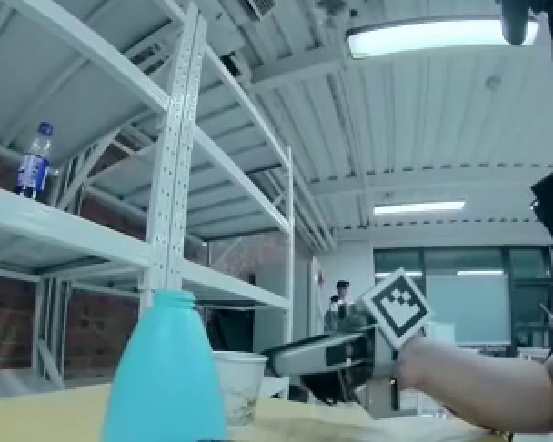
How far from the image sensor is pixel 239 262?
240.8 centimetres

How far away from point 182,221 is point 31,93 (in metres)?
0.560

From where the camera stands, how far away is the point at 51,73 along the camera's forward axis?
1.796 ft

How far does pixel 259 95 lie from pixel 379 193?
2.320 m

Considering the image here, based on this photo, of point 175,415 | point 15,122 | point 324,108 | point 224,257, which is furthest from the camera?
point 324,108

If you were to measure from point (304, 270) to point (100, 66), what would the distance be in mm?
2084

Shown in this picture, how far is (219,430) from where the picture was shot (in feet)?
0.398

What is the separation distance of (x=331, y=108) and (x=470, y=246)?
4.035 m

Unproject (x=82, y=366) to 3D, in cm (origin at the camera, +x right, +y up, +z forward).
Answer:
(-80.4, -57.1, 84.5)

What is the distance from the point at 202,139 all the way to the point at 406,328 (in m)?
0.775

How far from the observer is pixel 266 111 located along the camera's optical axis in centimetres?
271.5

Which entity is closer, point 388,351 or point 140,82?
point 388,351

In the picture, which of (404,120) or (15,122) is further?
(404,120)

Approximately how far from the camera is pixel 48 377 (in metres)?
0.579

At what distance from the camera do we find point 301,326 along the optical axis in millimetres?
2180

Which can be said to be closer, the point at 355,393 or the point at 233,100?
the point at 355,393

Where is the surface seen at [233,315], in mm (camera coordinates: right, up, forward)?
(-304, -688, 1920)

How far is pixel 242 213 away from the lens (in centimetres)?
138.1

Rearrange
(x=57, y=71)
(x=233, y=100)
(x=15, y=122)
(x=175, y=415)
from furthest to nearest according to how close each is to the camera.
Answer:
(x=233, y=100) → (x=15, y=122) → (x=57, y=71) → (x=175, y=415)

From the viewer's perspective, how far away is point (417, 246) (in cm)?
510.7

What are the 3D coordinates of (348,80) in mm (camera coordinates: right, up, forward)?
(621, 1196, 2389)

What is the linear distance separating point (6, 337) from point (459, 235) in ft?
19.926

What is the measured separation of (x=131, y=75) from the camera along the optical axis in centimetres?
59.0
